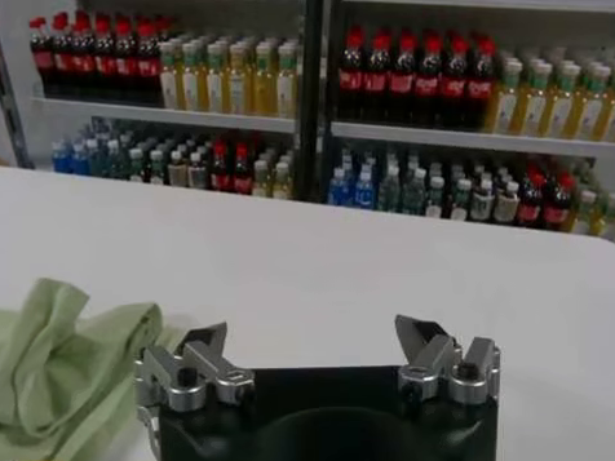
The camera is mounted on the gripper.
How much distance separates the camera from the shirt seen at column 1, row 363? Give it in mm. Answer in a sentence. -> The distance between the lens and the shirt seen at column 1, row 363 is 279 millimeters.
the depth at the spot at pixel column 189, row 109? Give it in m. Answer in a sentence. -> The spot at pixel column 189, row 109 has a depth from the camera of 1.332 meters.
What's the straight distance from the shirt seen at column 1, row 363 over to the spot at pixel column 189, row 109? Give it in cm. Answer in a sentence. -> The shirt seen at column 1, row 363 and the spot at pixel column 189, row 109 sit about 116.3 centimeters from each other.
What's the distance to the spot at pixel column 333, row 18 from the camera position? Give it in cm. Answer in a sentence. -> From where the picture was taken, the spot at pixel column 333, row 18 is about 112.7 centimeters away.
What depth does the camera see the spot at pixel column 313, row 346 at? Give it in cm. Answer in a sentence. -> The range from the camera to the spot at pixel column 313, row 346 is 36.7 centimeters.
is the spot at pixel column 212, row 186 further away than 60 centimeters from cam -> Yes
